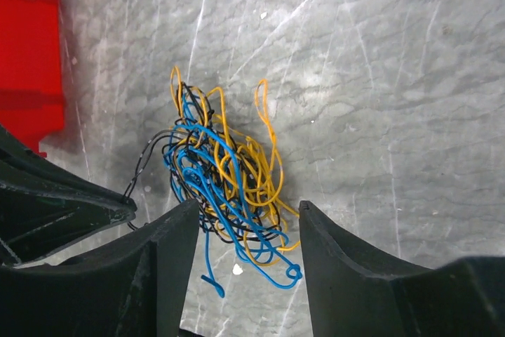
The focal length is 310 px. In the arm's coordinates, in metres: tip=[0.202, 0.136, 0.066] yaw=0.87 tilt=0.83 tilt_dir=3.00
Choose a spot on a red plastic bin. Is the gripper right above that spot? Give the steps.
Red plastic bin: at (9, 74)
Spot straight below the gripper: (296, 180)
Error right in the picture ≈ -0.241 m
Error up in the picture ≈ 0.075 m
Picture right, in the arm's axes = (cos(yaw), sin(yaw)) = (cos(0.87), sin(0.87)) = (0.645, 0.764)
Picture up, in the arm's axes = (-sin(yaw), cos(yaw)) = (-0.764, 0.645)
Move = error right × picture right + error up × picture up = -0.241 × (0.645, 0.764) + 0.075 × (-0.764, 0.645) = (-0.213, -0.136) m
Target = tip + move = (0.202, 0.136) + (-0.213, -0.136) = (-0.011, 0.000) m
Length of the move = √((-0.213)² + (-0.136)²) = 0.253 m
Lined up (within 0.02 m)? 0.253 ≥ 0.02, so no
